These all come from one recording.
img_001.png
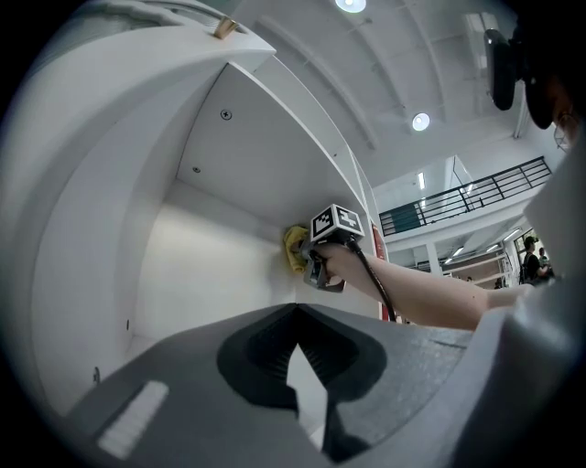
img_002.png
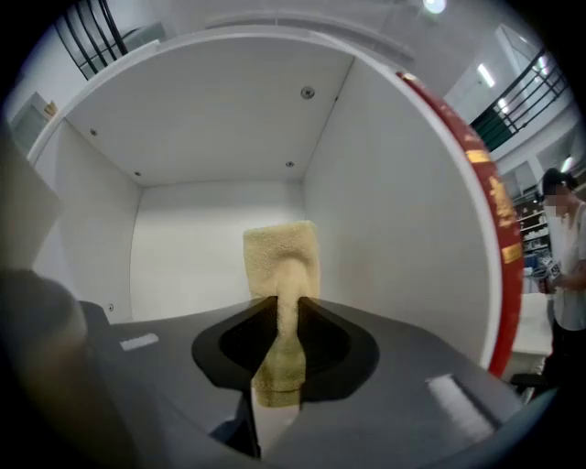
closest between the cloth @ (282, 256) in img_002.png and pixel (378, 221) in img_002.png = Pixel (378, 221) in img_002.png
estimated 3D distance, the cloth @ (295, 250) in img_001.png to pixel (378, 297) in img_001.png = 22.9 cm
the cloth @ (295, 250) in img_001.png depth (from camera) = 36.8 cm
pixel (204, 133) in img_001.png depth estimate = 14.9 cm
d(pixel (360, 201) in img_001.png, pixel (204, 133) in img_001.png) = 32.9 cm
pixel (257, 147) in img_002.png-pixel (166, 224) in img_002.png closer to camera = Pixel (257, 147) in img_002.png
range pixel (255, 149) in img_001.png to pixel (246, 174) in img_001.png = 5.9 cm
